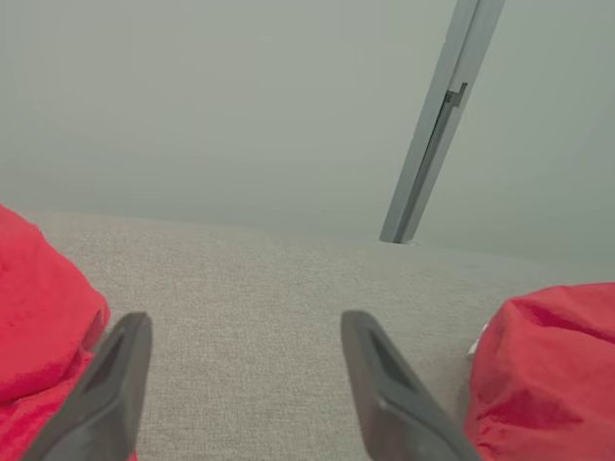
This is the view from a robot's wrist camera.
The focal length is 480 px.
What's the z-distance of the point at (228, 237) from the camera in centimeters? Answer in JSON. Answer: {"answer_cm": 42.6}
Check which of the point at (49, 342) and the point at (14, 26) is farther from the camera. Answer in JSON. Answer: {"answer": "point at (14, 26)"}
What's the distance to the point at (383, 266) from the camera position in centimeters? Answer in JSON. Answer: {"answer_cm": 42.9}
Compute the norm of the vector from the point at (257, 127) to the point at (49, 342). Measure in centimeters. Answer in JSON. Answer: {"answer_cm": 53.8}
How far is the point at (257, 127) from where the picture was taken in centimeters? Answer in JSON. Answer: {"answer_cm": 69.6}
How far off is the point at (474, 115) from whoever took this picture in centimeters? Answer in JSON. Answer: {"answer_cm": 77.4}
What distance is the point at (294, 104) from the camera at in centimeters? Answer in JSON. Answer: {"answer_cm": 69.5}
